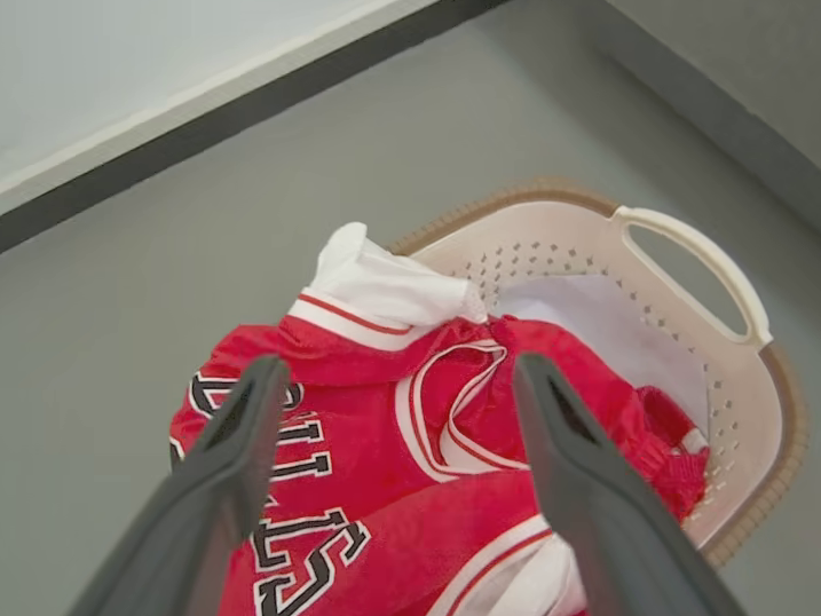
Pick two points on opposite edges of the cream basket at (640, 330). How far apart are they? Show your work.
Actual size ≈ 22.7 cm
Edges: (502, 195), (790, 477)
Size in the image = √((790 − 502)² + (477 − 195)²) = 403 px
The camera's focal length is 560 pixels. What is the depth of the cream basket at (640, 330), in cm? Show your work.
Depth = focal length × actual size / size in the image = 560 × 22.7 / 403 = 31.5 cm
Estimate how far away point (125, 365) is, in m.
0.509
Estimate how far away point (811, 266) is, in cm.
49.2
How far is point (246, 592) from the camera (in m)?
0.258
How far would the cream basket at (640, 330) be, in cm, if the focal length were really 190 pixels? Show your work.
Depth = focal length × actual size / size in the image = 190 × 22.7 / 403 = 10.7 cm
